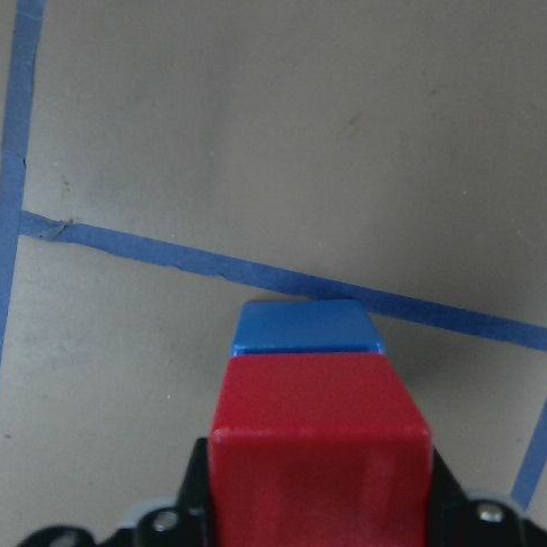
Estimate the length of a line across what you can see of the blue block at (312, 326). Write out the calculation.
Real size ≈ 4.8 cm
Edge pixels: (236, 328), (375, 326)
Size in the image = √((375 − 236)² + (328 − 326)²) = 139 px
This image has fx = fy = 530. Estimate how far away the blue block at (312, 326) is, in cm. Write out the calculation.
Depth = focal length × real size / size in the image = 530 × 4.8 / 139 = 18.3 cm
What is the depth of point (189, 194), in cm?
20.6
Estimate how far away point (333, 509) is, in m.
0.127
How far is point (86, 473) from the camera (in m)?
0.233
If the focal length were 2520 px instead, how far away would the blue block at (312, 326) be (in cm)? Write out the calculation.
Depth = focal length × real size / size in the image = 2520 × 4.8 / 139 = 87.0 cm
